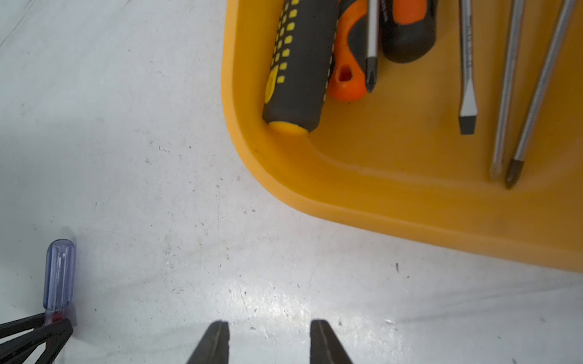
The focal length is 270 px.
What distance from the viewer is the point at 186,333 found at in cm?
20.0

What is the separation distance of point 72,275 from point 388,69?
0.303m

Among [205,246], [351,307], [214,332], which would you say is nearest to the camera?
[214,332]

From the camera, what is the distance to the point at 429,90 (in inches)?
5.64

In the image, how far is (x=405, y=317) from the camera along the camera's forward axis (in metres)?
0.155

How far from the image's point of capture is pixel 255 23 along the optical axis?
4.51 inches

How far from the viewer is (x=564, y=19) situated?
0.406 feet

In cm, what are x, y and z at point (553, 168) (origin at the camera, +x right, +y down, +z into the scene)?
(11.7, -0.6, 13.1)

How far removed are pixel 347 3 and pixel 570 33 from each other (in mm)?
97

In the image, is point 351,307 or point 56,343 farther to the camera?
point 56,343

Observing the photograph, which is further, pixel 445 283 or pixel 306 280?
pixel 306 280

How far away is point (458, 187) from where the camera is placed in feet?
0.464

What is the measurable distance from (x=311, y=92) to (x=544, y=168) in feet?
0.367

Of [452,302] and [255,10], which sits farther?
[452,302]

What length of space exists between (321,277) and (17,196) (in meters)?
0.319

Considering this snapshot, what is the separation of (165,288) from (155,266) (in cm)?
1.8

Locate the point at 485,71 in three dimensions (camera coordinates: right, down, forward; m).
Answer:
(0.092, -0.049, 0.136)

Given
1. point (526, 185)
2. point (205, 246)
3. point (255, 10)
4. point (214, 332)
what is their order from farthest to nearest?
1. point (205, 246)
2. point (526, 185)
3. point (255, 10)
4. point (214, 332)

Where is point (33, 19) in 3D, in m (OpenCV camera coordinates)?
(-0.246, -0.144, 0.235)

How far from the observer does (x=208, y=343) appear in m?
0.078

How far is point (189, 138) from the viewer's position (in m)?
0.191

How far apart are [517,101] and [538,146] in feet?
0.070

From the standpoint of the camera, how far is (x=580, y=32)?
12.6cm
